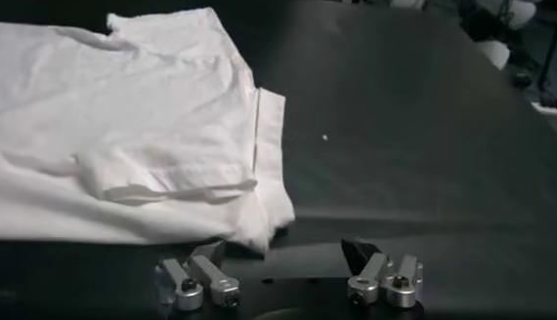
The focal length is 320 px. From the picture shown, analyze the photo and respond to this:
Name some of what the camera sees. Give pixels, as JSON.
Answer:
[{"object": "shirt", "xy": [101, 134]}]

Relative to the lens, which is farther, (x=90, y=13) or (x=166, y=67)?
(x=90, y=13)

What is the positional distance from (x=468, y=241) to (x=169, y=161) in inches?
11.07

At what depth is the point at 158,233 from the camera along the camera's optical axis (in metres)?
0.255

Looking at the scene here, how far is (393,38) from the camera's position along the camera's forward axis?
53.1 centimetres

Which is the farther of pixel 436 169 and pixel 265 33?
pixel 265 33

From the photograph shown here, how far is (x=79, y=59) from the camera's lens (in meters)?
0.392

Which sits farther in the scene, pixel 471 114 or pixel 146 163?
pixel 471 114

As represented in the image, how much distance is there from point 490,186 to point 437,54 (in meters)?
0.255

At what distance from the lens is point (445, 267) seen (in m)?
0.280

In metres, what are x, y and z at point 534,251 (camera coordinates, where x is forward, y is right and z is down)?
(0.297, 0.235, 0.084)

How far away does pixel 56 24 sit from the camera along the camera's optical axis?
49.0cm

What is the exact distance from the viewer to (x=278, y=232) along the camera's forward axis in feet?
0.946

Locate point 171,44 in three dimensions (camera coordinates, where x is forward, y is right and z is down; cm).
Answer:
(44.5, -14.8, -15.9)

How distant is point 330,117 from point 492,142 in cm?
19.4

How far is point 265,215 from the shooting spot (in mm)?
275

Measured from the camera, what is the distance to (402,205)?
0.320 metres

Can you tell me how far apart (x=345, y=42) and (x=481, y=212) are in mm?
317
